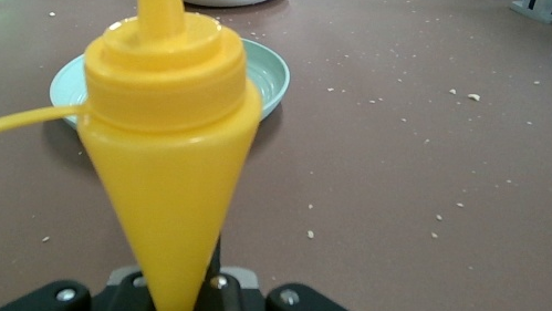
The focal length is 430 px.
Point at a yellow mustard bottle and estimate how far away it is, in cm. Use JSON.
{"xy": [168, 121], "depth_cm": 8.5}
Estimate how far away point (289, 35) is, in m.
0.513
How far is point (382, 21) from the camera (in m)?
0.551
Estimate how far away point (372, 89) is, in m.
0.389
